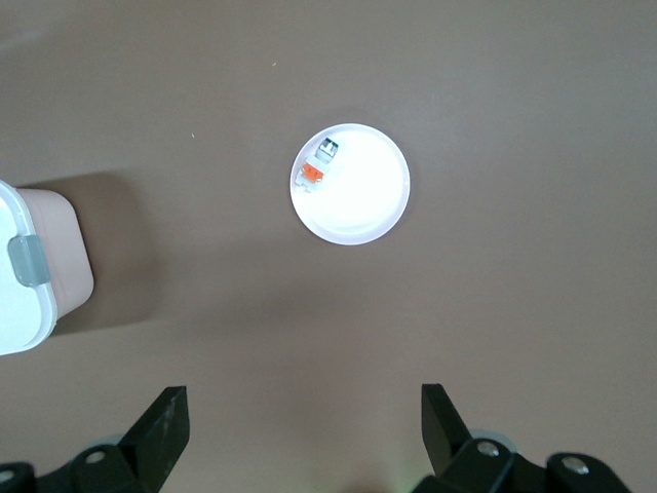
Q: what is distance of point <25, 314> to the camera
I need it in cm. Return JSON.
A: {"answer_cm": 52.1}
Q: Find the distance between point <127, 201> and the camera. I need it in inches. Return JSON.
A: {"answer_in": 25.4}
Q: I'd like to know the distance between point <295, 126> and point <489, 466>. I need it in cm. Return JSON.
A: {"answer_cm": 58.2}
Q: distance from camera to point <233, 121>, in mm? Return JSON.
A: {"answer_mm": 619}
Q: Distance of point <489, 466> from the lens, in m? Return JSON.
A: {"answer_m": 0.097}
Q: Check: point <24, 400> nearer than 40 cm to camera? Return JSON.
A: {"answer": false}
